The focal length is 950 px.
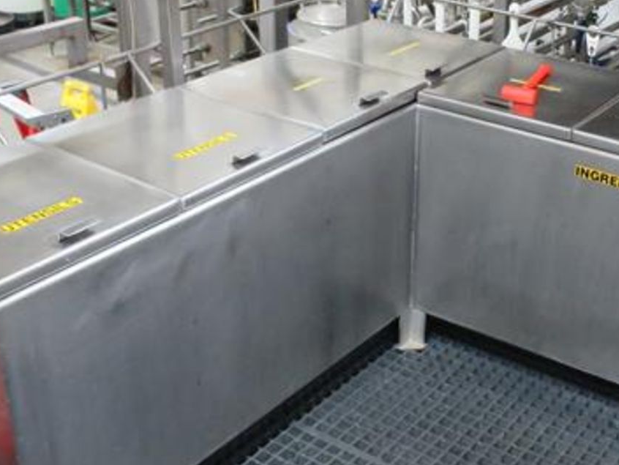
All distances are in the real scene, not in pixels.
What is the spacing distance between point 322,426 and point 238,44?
403 cm

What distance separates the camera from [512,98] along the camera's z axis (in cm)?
256

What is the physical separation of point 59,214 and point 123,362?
0.33 meters

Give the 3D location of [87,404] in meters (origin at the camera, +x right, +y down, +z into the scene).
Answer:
(-0.44, 0.34, 2.03)

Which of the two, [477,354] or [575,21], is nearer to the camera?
[477,354]

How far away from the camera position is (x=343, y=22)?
5.61 m

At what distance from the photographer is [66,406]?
199 cm

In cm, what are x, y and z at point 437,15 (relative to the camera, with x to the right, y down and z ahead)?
(74, -125, 539)

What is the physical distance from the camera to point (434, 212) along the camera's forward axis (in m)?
2.76

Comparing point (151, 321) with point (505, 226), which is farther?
point (505, 226)

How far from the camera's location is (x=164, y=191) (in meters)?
2.13

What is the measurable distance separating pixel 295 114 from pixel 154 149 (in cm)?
39

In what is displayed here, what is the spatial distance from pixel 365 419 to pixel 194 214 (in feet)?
2.96

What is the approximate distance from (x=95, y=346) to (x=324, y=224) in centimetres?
71

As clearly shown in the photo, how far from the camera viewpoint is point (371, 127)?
8.39ft

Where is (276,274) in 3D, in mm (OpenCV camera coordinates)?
(-75, 103, 2400)

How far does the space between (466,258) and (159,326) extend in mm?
989

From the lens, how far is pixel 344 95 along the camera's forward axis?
2.65 m

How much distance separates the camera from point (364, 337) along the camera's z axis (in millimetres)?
2779

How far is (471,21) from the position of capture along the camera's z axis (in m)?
4.78

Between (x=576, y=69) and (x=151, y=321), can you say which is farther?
(x=576, y=69)

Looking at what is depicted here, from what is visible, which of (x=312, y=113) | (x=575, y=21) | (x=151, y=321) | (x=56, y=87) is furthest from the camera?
(x=56, y=87)

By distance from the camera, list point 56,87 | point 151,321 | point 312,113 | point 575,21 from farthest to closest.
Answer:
1. point 56,87
2. point 575,21
3. point 312,113
4. point 151,321
